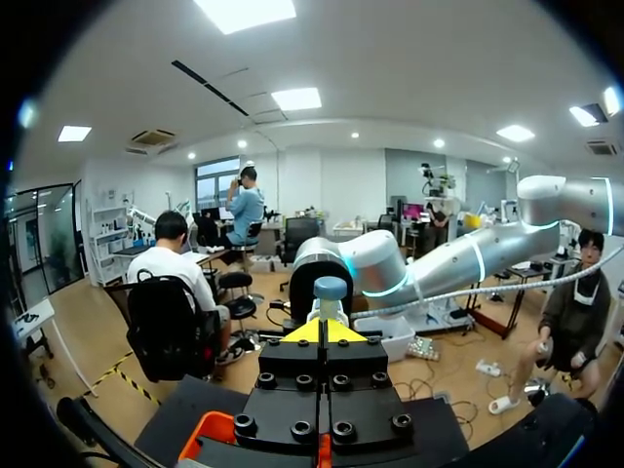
The depth of the point at column 207, row 193 exceeds that of the point at column 247, row 225 by 9.7 feet.
Ranking the point at column 236, row 308 and the point at column 263, row 156 by depth, the farther comes out as the point at column 263, row 156.
The camera sees the point at column 380, row 219 at a depth of 14.1 feet.
